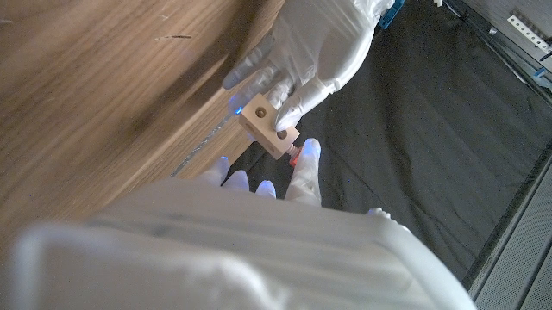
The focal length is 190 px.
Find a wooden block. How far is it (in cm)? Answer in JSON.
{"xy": [257, 115], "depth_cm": 21.9}
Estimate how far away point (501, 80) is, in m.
0.765
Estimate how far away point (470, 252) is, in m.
0.641
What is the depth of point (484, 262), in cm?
63.7
